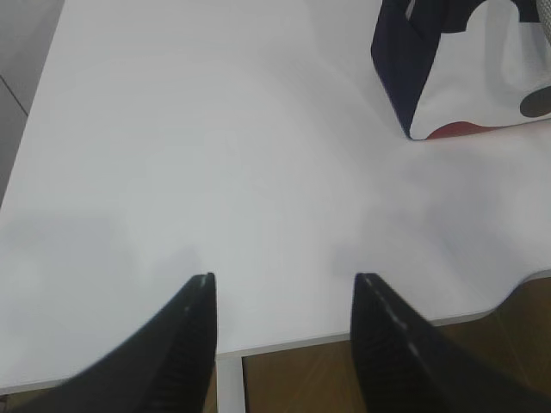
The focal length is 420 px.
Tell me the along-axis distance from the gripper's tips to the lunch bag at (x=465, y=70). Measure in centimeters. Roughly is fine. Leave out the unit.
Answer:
26
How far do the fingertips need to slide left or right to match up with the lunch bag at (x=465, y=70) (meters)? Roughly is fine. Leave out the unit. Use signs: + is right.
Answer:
0.15
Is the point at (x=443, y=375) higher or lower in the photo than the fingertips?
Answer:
lower
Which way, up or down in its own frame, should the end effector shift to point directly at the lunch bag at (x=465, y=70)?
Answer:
up
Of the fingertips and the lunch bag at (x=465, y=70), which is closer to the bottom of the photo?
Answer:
the fingertips
